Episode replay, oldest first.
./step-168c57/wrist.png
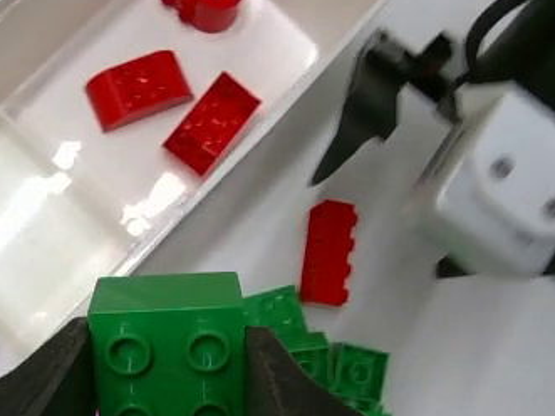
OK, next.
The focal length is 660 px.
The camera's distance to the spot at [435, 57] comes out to 31.8cm.
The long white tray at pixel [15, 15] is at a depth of 34.5cm.
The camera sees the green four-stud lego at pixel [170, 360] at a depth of 12.9cm.
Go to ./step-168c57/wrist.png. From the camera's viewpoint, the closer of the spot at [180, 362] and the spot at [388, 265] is the spot at [180, 362].
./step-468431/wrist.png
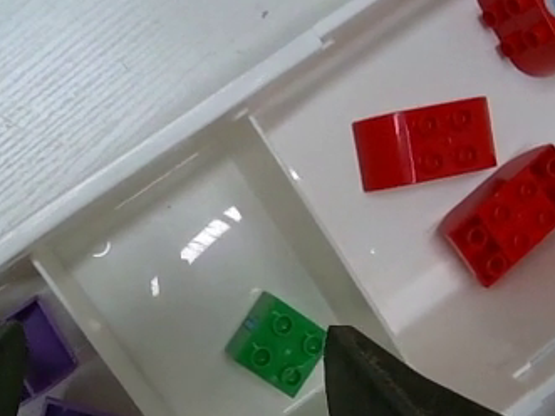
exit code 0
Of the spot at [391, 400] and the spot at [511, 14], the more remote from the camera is the spot at [511, 14].
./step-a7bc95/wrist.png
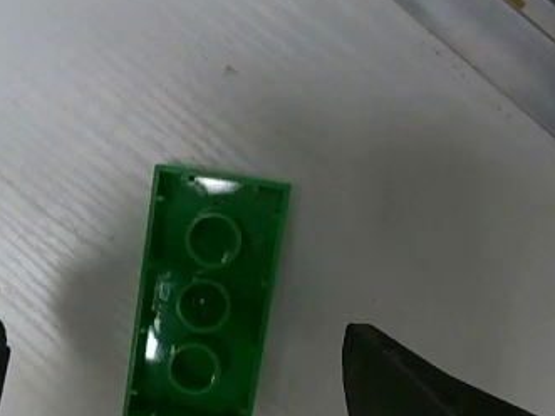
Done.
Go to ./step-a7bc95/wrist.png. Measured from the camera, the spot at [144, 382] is 16.5cm away.
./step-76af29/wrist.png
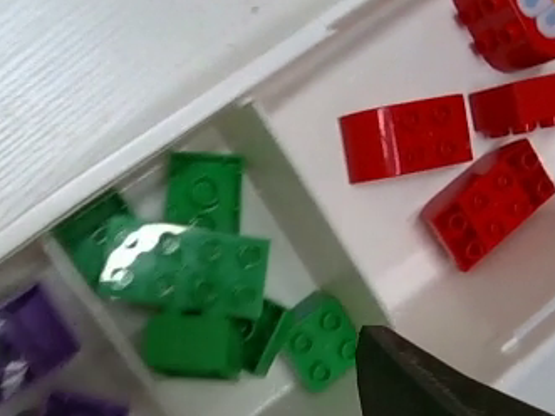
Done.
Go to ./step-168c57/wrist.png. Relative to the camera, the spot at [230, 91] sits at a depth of 41.7cm.
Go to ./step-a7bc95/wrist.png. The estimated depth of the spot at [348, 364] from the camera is 14.5cm.
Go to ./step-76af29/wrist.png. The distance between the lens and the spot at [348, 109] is 31.8cm.
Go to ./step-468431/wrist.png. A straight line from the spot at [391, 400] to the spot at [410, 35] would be 24.1cm long.
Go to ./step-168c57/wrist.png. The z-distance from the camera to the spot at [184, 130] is 40.5cm.
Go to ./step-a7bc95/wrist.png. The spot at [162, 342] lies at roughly 16.3cm from the camera.
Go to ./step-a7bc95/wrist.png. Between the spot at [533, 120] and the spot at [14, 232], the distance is 13.0cm.
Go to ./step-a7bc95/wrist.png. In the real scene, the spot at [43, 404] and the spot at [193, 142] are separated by 8.2cm, point to point.
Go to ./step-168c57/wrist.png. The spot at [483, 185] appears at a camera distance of 19.9cm.
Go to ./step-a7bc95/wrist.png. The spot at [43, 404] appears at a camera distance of 16.9cm.
